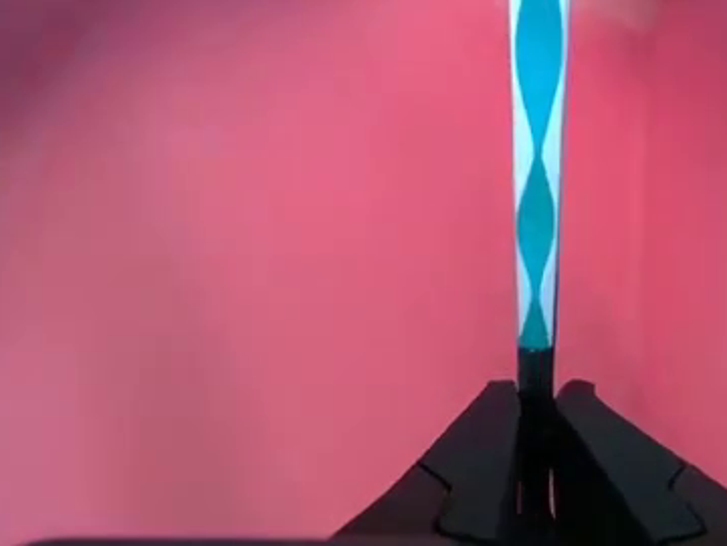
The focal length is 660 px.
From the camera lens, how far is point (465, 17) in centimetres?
22.3

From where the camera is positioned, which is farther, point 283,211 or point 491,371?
point 283,211

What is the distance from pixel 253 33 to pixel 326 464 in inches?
6.17

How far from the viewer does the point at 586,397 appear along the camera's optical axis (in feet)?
0.301

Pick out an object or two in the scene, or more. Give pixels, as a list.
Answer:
- teal-handled spoon (536, 154)

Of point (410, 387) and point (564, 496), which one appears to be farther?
point (410, 387)

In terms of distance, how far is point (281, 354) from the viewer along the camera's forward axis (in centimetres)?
17.1

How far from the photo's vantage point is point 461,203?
18.2 cm

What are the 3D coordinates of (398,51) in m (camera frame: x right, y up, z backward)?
(0.012, 0.073, -0.220)

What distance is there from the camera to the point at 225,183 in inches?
8.15

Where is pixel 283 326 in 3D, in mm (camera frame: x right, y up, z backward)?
(-20, -14, -176)

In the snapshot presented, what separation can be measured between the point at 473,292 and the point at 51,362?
112 millimetres

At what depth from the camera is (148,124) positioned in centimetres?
22.8

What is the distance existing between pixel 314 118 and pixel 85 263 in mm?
79

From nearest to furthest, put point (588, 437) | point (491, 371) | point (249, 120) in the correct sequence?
1. point (588, 437)
2. point (491, 371)
3. point (249, 120)

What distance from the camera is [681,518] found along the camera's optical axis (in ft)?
0.188

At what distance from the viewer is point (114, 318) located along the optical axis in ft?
0.622

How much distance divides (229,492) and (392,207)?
0.281 feet
